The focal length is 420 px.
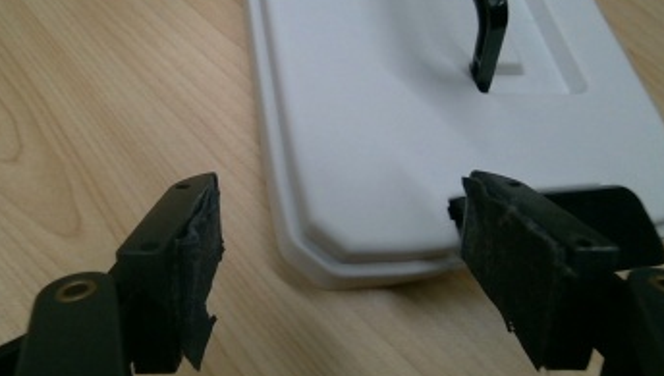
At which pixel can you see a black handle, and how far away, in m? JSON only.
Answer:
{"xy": [487, 14], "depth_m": 0.144}

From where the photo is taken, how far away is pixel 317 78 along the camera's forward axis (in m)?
0.157

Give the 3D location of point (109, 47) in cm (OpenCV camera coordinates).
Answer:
(-9.4, -6.0, 16.9)

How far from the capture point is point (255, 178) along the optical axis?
16.5cm

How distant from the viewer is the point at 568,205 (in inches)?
5.97

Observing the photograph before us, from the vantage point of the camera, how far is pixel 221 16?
0.191 meters

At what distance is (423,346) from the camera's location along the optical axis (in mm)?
158

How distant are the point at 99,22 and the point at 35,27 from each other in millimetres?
25

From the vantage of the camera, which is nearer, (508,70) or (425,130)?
(425,130)

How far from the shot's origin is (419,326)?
0.526ft

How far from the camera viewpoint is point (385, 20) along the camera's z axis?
0.178 metres

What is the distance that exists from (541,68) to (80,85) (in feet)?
0.663

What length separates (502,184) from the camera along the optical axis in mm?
94

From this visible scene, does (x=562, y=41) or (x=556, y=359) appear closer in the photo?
(x=556, y=359)

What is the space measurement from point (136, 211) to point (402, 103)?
0.350 feet

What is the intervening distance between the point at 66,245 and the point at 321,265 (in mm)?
86

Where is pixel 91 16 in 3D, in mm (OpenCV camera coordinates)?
(-105, -75, 173)

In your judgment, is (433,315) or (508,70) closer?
(433,315)
